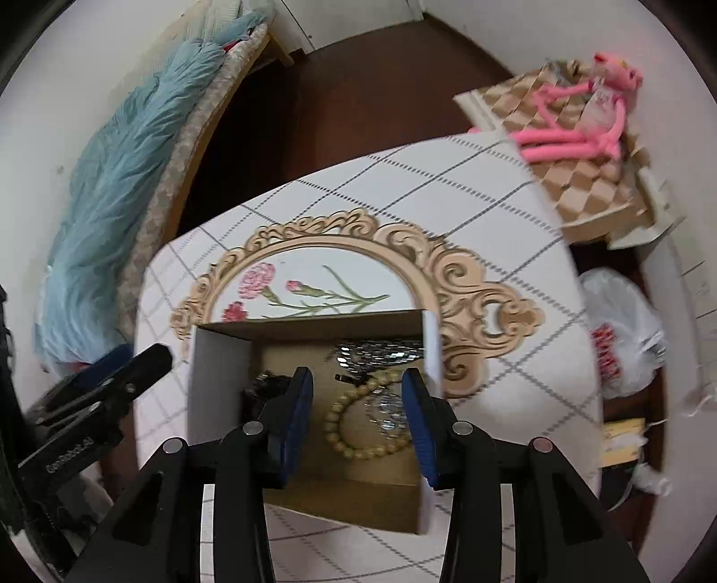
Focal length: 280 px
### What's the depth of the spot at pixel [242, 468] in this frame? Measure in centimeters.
5.9 cm.

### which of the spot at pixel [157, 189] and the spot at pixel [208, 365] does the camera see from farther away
The spot at pixel [157, 189].

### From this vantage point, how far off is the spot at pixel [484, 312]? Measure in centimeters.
18.7 cm.

